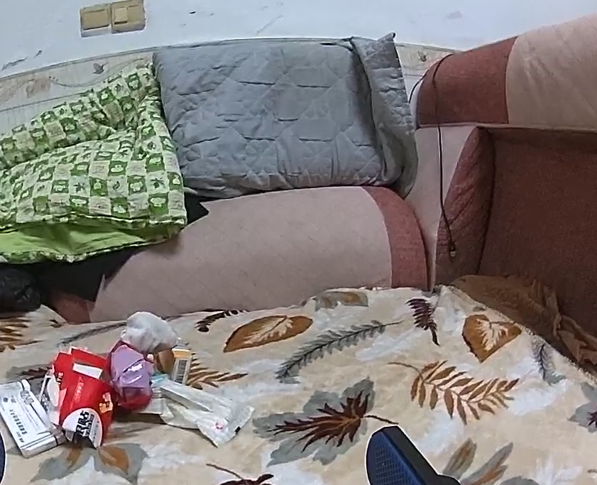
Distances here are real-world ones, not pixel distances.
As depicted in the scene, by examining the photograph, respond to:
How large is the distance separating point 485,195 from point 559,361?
0.49m

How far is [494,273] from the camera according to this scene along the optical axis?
914 mm

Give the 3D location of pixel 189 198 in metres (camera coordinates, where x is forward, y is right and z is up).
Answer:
(0.883, -0.222, 0.093)

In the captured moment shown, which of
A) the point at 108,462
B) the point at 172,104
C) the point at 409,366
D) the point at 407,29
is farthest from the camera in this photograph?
the point at 407,29

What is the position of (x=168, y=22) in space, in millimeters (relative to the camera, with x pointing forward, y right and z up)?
(1013, -302, 591)

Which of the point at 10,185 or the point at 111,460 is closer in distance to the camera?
the point at 111,460

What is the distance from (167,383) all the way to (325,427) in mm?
179

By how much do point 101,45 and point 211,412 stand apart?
98.3 centimetres

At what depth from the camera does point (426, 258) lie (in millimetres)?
950

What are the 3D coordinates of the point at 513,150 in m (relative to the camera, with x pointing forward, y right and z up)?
(0.847, 0.472, 0.206)

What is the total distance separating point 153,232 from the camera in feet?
2.60

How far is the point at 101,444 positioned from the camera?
1.243ft

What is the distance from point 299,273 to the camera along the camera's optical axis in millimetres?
863

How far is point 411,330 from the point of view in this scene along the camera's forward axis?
0.66 m

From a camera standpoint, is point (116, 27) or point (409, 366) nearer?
point (409, 366)

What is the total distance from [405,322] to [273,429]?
1.149 ft

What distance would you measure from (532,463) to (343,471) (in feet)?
0.62

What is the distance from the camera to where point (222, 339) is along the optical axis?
655 millimetres

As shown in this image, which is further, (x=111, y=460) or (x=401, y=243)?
(x=401, y=243)

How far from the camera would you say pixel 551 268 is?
0.72m

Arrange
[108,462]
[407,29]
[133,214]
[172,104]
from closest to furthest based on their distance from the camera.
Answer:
1. [108,462]
2. [133,214]
3. [172,104]
4. [407,29]

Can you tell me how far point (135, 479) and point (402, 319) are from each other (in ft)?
1.67

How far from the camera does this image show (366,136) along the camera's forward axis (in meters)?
1.01
